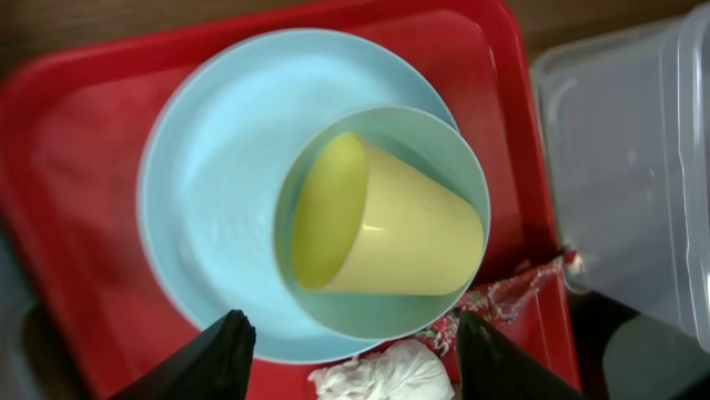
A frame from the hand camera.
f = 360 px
<question>How far off is the small yellow cup at (388, 232) from the hand's fingertips? Reply in plain English.</question>
<answer>roughly 2.4 inches</answer>
<question>Horizontal and vertical move so the jaws point at the red tray at (82, 100)? Reply in plain English.</question>
<answer>Adjust 5.4 inches to the left and 1.5 inches up.</answer>
<question>fingertips to the red tray at (82, 100), forward component along the gripper's pointing direction only? Reply in plain English.</question>
<answer>That'd be 4.4 inches.</answer>
<question>Tell me the sideways distance I'd have to cover to line up with the light blue plate at (300, 77). Reply in plain English.</question>
<answer>Something like 1.2 inches to the left.</answer>
<question>How much does the wrist need to advance for the fingertips to be even with the light blue plate at (300, 77)? Reply in plain English.</question>
<answer>Approx. 5.6 inches.</answer>
<question>In the gripper's own frame, what's the up/down move from the current aim to the light blue plate at (300, 77)? Reply in plain English.</question>
<answer>Just 1.8 inches up.</answer>
